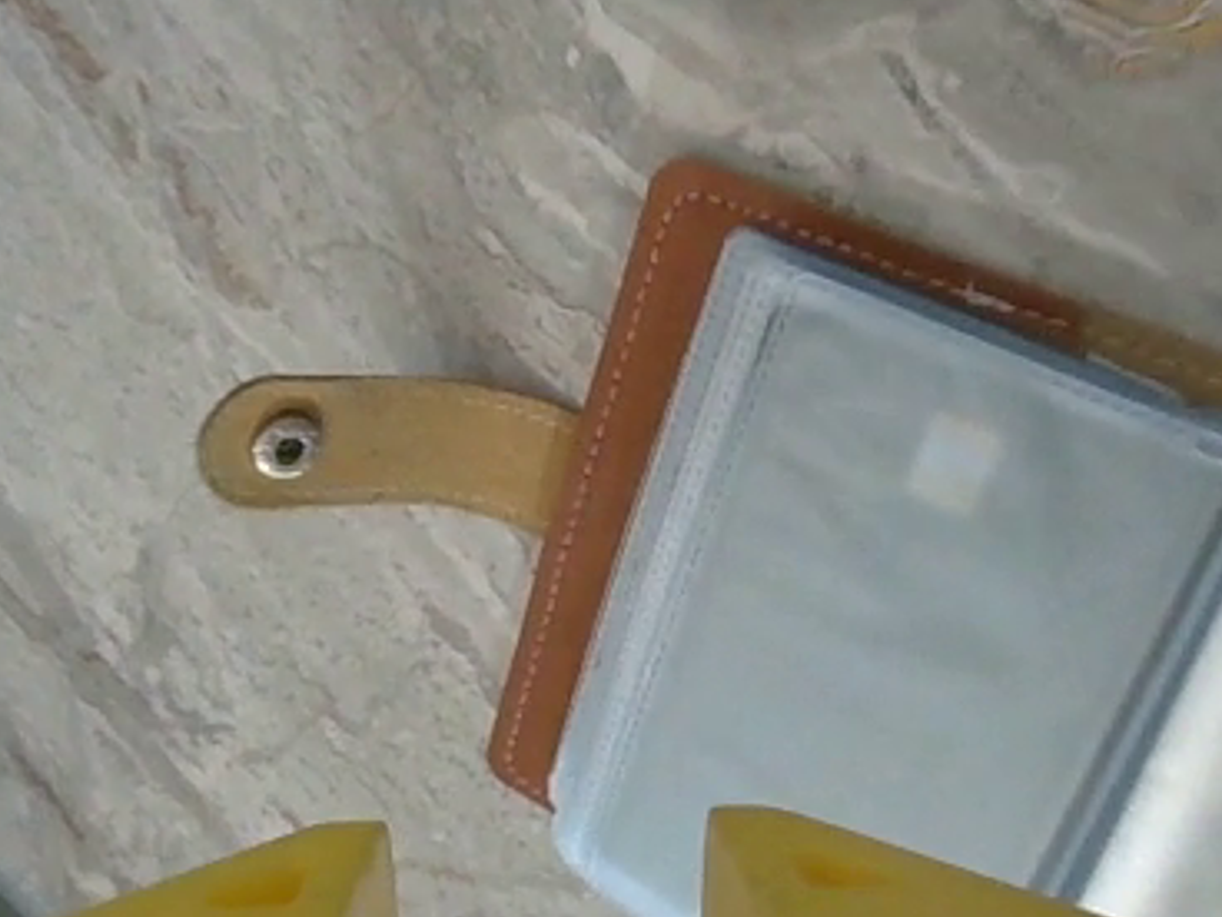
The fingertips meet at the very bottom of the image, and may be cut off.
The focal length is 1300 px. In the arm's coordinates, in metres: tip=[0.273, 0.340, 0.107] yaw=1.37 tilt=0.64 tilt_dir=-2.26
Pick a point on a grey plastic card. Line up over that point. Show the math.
Grey plastic card: pixel (924, 553)
Going straight down, the gripper lands at: (888, 598)
Gap right in the image ~ 0.004 m
Gap up in the image ~ 0.006 m
Image right, in the arm's axes = (cos(yaw), sin(yaw)) = (cos(1.37), sin(1.37)) = (0.199, 0.980)
Image up, in the arm's axes = (-sin(yaw), cos(yaw)) = (-0.980, 0.199)
Move = gap right * image right + gap up * image up = 0.004 * (0.199, 0.980) + 0.006 * (-0.980, 0.199) = (-0.005, 0.005) m
New position = tip + move = (0.273, 0.340) + (-0.005, 0.005) = (0.268, 0.345) m
Length of the move = sqrt((-0.005)**2 + 0.005**2) = 0.007 m
Lined up already (within 0.02 m)? 0.007 < 0.02, so yes
